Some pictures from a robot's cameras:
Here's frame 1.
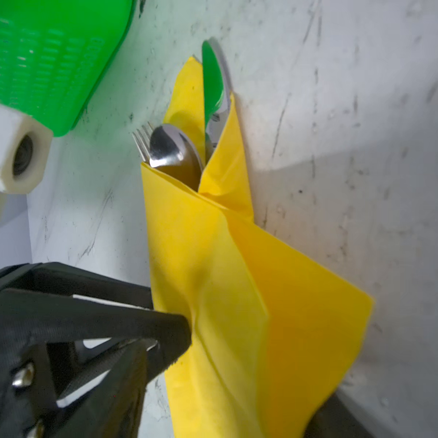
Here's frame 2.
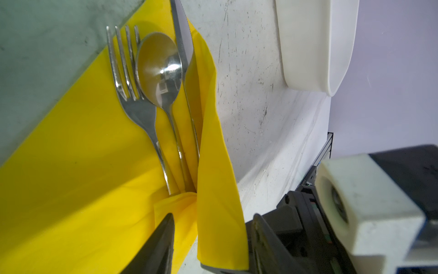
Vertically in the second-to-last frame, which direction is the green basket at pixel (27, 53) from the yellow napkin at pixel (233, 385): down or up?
Up
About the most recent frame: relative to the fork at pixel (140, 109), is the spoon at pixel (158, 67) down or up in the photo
Up
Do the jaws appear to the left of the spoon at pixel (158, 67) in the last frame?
No
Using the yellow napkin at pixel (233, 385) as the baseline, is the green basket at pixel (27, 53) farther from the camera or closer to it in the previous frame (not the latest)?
Farther
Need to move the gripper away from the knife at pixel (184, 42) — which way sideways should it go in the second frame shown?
Right
